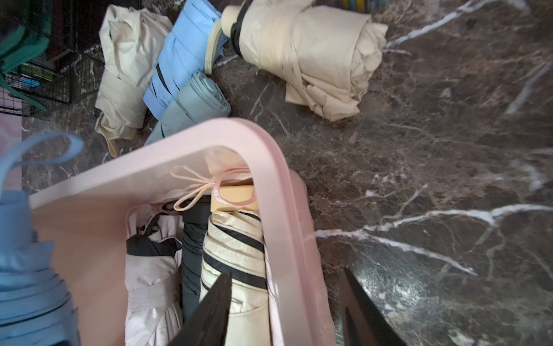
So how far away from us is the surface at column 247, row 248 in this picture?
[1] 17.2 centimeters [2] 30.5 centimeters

1

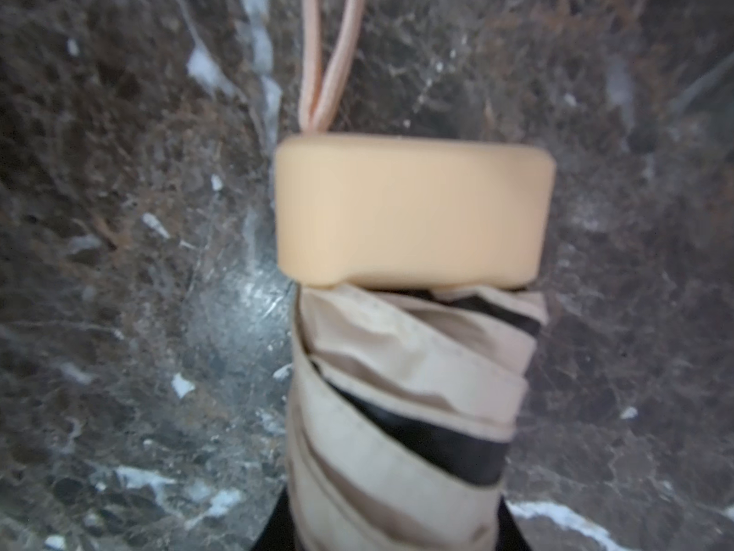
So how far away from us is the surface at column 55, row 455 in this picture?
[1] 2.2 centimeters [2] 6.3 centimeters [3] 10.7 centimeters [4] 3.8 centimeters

3

